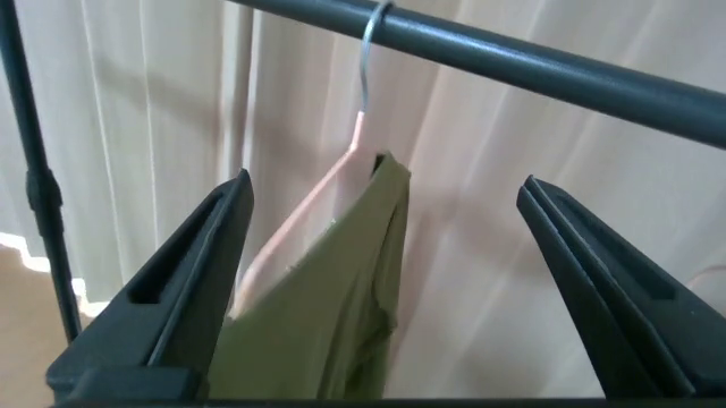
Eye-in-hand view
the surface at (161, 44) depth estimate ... 48.3 cm
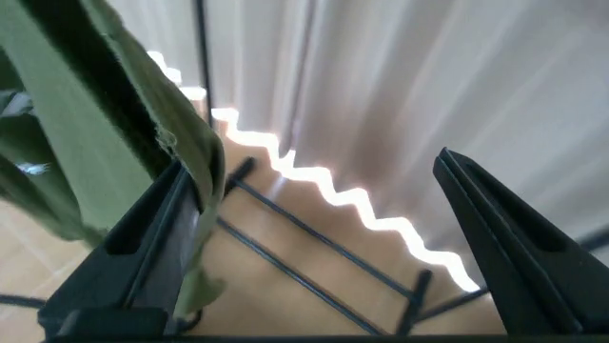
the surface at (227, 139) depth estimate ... 116.9 cm
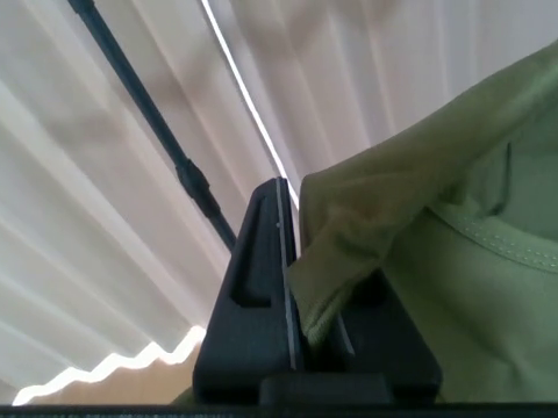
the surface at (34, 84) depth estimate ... 61.1 cm
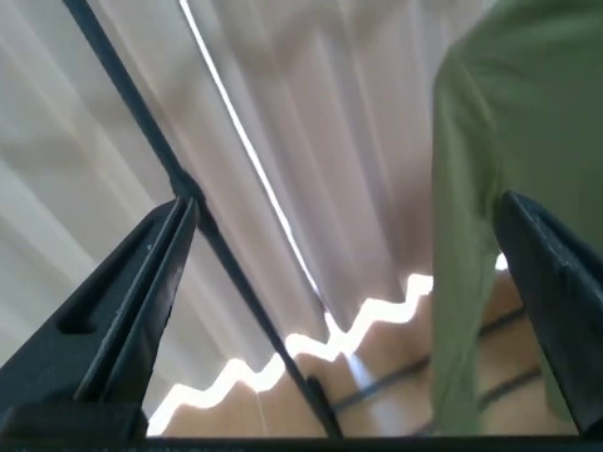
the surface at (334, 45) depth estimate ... 68.5 cm
